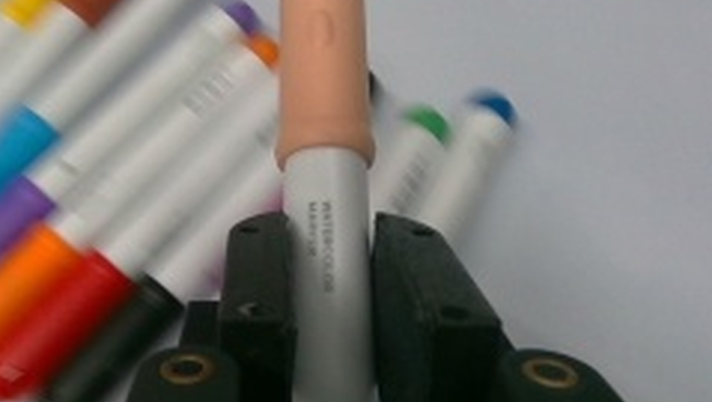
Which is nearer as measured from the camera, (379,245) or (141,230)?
(379,245)

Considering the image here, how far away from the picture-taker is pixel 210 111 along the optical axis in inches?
7.65

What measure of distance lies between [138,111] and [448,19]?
0.11 metres

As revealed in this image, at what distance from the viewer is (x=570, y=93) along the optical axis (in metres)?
0.21

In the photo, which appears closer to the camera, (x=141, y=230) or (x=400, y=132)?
(x=141, y=230)

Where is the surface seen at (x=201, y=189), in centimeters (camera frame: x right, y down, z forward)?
(-4.5, -0.3, 18.4)

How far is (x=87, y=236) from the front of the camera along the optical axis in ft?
0.58

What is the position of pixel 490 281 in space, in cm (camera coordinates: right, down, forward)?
(3.6, 2.3, 18.7)

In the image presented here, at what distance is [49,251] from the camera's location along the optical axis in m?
0.17

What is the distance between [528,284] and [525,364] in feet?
0.39

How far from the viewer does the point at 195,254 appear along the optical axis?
17.5cm

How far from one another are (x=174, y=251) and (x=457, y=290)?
113 mm

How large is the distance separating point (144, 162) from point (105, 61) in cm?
4.2

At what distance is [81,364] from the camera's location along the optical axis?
16.0cm

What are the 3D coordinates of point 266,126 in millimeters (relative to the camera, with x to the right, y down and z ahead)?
(-27, -22, 194)

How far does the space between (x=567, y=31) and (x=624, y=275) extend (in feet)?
0.27

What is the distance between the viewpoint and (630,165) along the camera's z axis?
8.02 inches

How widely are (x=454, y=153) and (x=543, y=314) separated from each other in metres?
0.05

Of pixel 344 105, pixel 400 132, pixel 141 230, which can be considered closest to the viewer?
pixel 344 105

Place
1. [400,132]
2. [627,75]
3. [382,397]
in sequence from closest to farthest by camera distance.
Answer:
[382,397]
[400,132]
[627,75]

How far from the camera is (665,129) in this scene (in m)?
0.21

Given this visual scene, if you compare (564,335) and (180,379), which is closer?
(180,379)

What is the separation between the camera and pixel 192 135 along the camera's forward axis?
192 millimetres
